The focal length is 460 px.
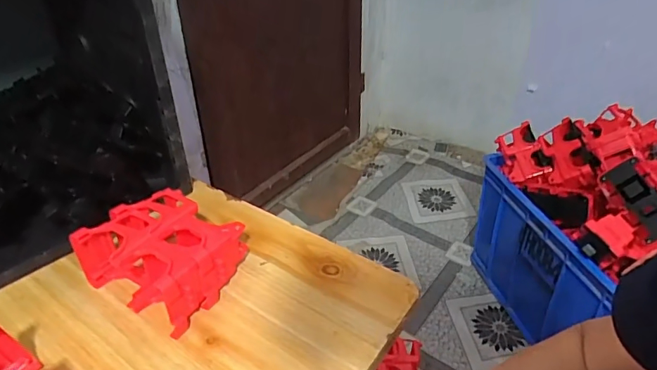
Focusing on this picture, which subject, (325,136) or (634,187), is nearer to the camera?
(634,187)

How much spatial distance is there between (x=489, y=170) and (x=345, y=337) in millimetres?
807

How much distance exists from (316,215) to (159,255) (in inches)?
43.38

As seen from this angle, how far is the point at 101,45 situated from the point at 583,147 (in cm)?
97.9

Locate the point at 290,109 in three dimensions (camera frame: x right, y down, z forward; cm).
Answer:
(-12.3, -24.3, 149.0)

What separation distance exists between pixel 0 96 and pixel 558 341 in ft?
2.686

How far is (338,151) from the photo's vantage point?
1809 mm

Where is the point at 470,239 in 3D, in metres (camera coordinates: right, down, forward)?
(0.451, 0.174, 1.474)

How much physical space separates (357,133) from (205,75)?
81.1 centimetres

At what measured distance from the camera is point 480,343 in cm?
112.9

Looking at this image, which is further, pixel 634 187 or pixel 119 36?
pixel 634 187

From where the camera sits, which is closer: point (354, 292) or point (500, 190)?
point (354, 292)

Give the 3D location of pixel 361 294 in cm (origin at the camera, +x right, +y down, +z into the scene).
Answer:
(3.8, 12.7, 54.0)

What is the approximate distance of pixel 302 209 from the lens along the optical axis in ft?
5.106

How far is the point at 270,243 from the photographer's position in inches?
23.94

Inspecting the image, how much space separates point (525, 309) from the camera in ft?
3.798

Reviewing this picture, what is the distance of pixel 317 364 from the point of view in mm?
464

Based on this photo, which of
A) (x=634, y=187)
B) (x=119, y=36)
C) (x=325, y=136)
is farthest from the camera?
(x=325, y=136)

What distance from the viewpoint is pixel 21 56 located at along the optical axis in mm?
742

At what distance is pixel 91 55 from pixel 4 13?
0.150 metres

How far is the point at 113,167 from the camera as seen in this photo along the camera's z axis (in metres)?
0.609

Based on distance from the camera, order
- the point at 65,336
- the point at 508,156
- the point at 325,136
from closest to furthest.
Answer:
the point at 65,336
the point at 508,156
the point at 325,136

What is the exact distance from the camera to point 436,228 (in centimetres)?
149.4
